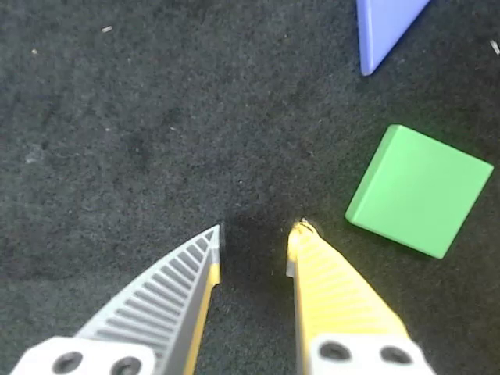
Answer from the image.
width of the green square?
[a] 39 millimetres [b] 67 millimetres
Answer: a
